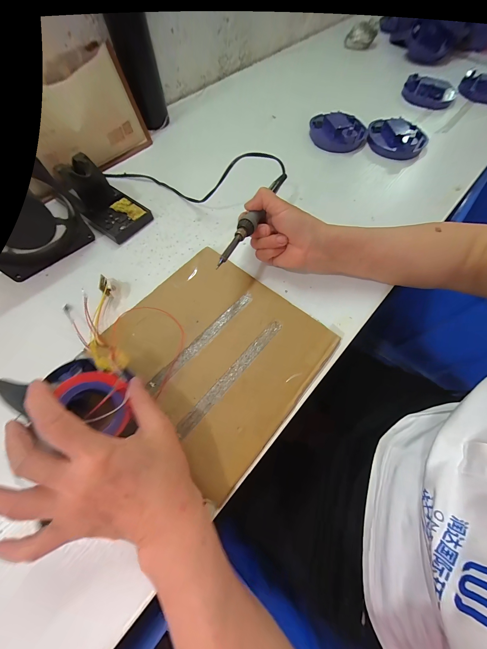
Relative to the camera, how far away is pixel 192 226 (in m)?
0.372

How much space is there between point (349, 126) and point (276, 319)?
430 mm

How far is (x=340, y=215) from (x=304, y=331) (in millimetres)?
339

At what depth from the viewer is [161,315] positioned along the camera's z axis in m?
0.294

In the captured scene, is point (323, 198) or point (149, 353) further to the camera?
point (323, 198)

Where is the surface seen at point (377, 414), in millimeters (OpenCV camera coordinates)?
(241, 163, 426)

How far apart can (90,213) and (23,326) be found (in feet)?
0.611

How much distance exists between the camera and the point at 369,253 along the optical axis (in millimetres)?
286

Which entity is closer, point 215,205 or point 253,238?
point 253,238

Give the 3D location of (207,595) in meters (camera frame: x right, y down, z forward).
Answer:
(-0.024, 0.184, 0.160)

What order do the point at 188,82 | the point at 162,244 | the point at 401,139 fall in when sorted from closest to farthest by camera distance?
the point at 162,244 < the point at 401,139 < the point at 188,82

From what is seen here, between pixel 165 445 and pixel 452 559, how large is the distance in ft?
0.724

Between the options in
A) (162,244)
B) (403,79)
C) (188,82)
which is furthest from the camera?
(403,79)

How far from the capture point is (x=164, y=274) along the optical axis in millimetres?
334

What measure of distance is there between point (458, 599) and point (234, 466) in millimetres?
168

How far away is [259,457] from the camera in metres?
0.240

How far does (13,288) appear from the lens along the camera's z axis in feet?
1.039

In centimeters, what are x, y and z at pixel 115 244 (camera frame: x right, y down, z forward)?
(-19.1, -12.0, 35.4)

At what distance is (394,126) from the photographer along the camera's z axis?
0.469 m

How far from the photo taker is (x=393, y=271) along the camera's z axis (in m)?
0.297

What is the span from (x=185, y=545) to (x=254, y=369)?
15.7 centimetres

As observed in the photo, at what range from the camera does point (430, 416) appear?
0.315 m

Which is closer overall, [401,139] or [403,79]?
[401,139]
